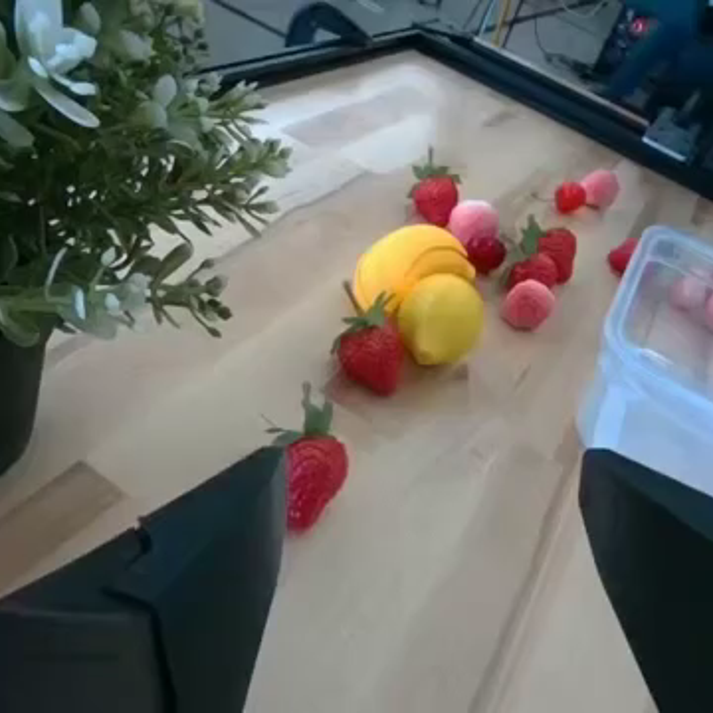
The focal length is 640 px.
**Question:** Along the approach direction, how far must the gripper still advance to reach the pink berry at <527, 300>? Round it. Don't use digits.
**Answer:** Twenty-four centimetres.

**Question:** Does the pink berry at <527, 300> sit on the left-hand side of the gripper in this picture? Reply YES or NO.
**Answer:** NO.

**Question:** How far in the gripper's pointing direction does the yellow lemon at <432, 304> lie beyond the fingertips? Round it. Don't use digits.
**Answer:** Twenty centimetres.

